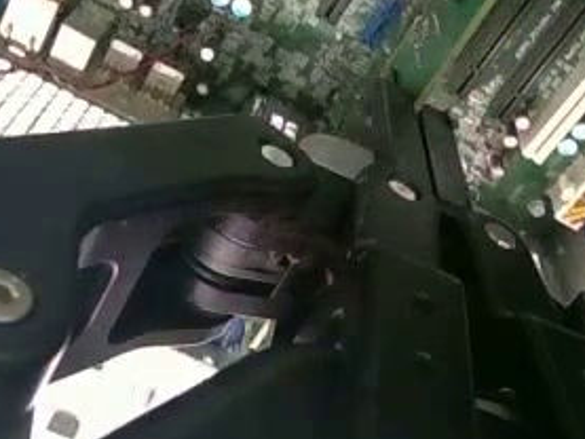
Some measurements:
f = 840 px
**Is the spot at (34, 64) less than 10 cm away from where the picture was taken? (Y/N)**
N

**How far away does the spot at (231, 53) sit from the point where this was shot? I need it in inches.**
13 in

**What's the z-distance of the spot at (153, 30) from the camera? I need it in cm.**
34 cm

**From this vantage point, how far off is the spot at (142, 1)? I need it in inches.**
13 in

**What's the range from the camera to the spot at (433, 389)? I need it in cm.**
8 cm

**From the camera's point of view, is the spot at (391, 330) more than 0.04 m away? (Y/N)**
Y

